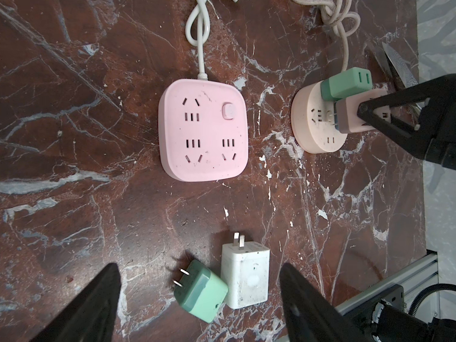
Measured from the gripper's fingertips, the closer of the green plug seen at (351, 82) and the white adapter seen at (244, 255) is the white adapter.
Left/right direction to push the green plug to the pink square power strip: left.
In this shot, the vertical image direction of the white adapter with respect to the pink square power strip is down.
